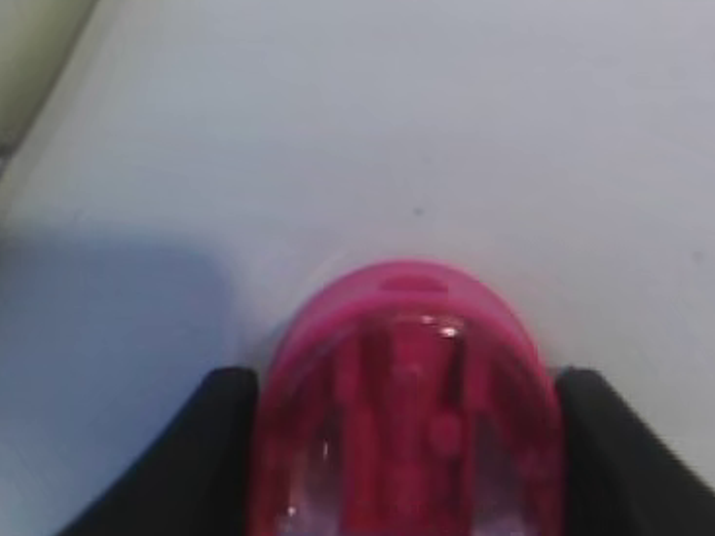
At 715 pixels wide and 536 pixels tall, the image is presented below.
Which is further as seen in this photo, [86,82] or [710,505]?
[86,82]

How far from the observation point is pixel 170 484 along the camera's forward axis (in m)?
0.09

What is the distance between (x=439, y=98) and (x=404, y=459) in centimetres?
4.2

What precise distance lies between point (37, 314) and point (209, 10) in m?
0.04

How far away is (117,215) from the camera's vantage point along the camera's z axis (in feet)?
0.39

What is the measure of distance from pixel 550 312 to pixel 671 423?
22 millimetres

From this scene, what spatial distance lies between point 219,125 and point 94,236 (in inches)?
0.82

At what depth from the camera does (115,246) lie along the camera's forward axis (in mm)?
120

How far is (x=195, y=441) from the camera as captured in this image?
0.330 ft

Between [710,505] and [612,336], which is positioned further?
[612,336]

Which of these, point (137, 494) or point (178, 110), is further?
point (178, 110)

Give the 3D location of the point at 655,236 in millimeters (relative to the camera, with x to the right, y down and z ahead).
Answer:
(37, -4, 119)

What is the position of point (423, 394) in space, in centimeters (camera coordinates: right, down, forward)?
(0.7, 1.4, 10.7)

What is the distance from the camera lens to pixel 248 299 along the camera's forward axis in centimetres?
12.1

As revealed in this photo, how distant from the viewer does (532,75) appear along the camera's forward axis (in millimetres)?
114

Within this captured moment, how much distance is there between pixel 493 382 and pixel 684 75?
4.4 cm

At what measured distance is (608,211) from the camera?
0.12m

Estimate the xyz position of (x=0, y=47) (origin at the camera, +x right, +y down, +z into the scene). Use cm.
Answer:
(-3.9, -2.4, 10.5)

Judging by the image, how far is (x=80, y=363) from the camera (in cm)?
12.3

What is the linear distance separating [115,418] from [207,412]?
0.077 feet

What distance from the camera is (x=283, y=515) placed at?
0.11 meters
